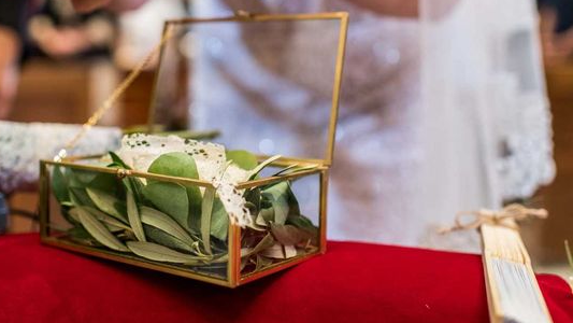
The physical length of the thin gold chain comes to roughly 11cm.
At full length, the twine bow on fan measures close to 6cm.
The thin gold chain is at a depth of 66cm.
